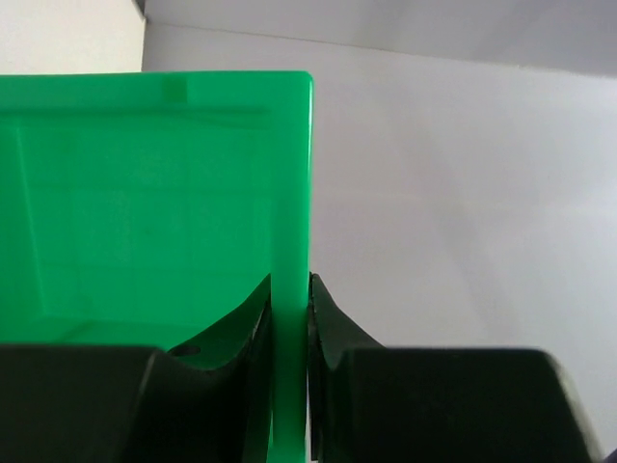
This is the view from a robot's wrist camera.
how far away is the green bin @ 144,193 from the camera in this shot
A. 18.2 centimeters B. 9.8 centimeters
A
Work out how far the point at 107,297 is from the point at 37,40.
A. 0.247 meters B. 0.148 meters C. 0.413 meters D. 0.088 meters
A
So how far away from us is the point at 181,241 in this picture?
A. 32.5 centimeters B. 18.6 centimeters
B
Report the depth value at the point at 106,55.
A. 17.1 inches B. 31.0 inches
A
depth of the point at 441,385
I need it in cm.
3.2 centimeters.
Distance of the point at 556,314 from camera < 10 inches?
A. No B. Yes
A
